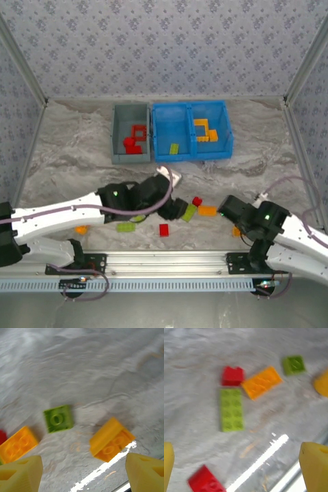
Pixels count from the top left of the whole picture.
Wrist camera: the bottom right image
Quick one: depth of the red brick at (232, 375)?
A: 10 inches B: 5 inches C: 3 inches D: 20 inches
A
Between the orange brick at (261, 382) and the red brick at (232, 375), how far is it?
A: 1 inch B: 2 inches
B
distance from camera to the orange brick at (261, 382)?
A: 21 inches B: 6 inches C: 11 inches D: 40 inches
C
